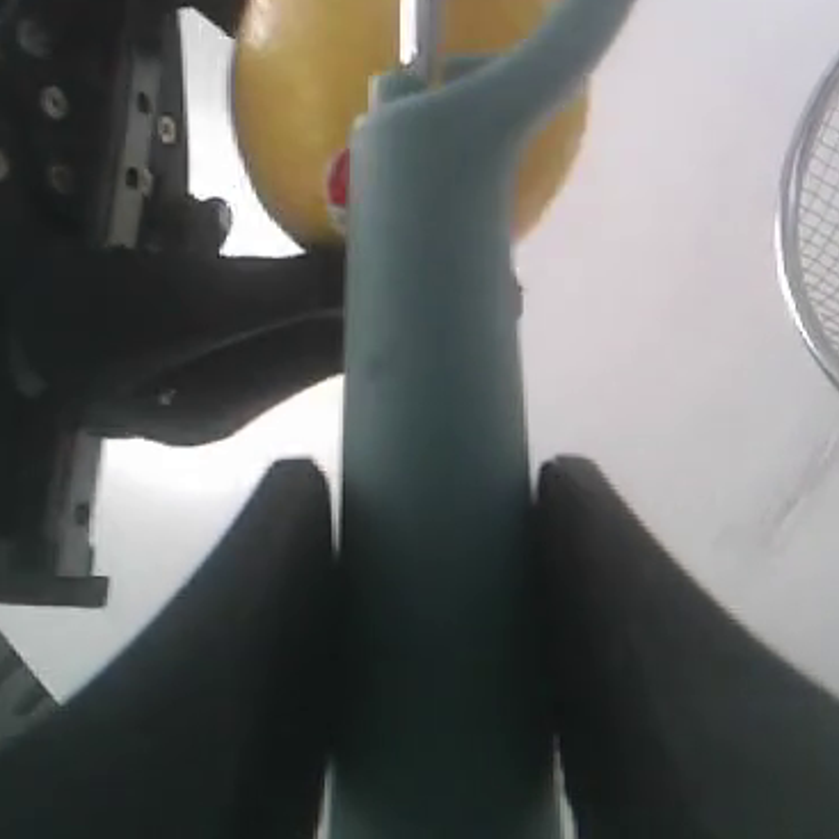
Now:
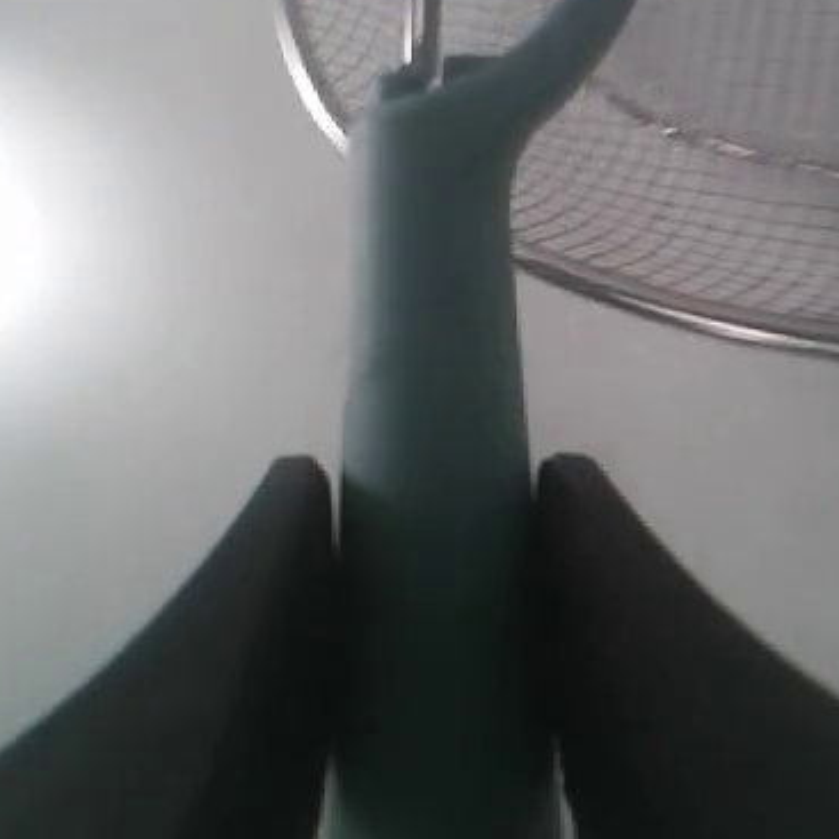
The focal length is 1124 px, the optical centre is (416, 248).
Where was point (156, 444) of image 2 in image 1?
hidden
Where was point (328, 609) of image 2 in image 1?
on the gripper
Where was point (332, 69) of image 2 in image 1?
[816, 293]
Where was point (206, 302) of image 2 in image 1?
[615, 451]
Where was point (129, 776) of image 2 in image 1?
on the gripper
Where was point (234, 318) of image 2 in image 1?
[639, 471]
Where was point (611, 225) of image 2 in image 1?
out of view
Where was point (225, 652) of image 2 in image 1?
on the gripper
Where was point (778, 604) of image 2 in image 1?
out of view
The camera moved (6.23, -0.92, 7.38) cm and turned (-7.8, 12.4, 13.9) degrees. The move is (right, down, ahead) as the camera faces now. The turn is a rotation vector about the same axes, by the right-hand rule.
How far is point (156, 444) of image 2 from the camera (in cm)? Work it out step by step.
Match in image 1: hidden, so can't triangulate
Depth by eye ~ 38.5 cm
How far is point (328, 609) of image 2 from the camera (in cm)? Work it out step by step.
Match in image 1: it moves with the camera, so can't triangulate
Depth by eye ~ 10.7 cm
